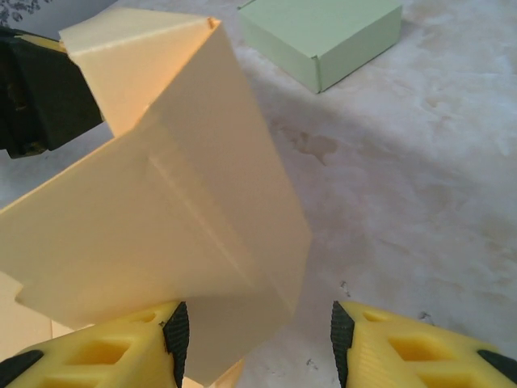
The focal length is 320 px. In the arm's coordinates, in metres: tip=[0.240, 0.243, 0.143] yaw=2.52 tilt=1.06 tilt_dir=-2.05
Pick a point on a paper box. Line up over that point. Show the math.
Paper box: pixel (182, 210)
Where the gripper would land: (312, 366)
Gap right in the picture ≈ -0.010 m
Gap up in the picture ≈ 0.017 m
Picture right, in the arm's axes = (cos(yaw), sin(yaw)) = (cos(2.52), sin(2.52)) = (-0.813, 0.582)
Picture up, in the arm's axes = (-sin(yaw), cos(yaw)) = (-0.582, -0.813)
Move = gap right · picture right + gap up · picture up = -0.010 · (-0.813, 0.582) + 0.017 · (-0.582, -0.813) = (-0.002, -0.020) m
Target = tip + move = (0.240, 0.243) + (-0.002, -0.020) = (0.238, 0.223) m
Distance to move = √((-0.002)² + (-0.020)²) = 0.02010 m
Lined up already (within 0.02 m)? 0.02010 ≥ 0.02, so no
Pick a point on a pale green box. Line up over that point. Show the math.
Pale green box: pixel (318, 40)
Where the gripper would land: (312, 366)
Gap right in the picture ≈ 0.040 m
Gap up in the picture ≈ 0.269 m
Picture right, in the arm's axes = (cos(yaw), sin(yaw)) = (cos(2.52), sin(2.52)) = (-0.813, 0.582)
Picture up, in the arm's axes = (-sin(yaw), cos(yaw)) = (-0.582, -0.813)
Move = gap right · picture right + gap up · picture up = 0.040 · (-0.813, 0.582) + 0.269 · (-0.582, -0.813) = (-0.189, -0.195) m
Target = tip + move = (0.240, 0.243) + (-0.189, -0.195) = (0.051, 0.048) m
Distance to move = √((-0.189)² + (-0.195)²) = 0.272 m
Lined up already (within 0.02 m)? 0.272 ≥ 0.02, so no
